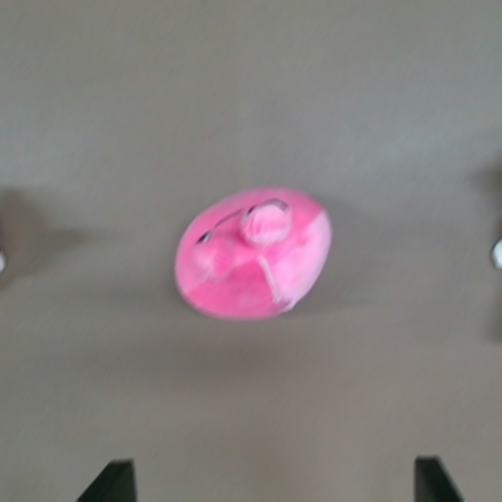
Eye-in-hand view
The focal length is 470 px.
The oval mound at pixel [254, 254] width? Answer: Somewhere near 17.0 cm.
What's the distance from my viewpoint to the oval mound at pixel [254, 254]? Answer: 48.4 cm from the camera.
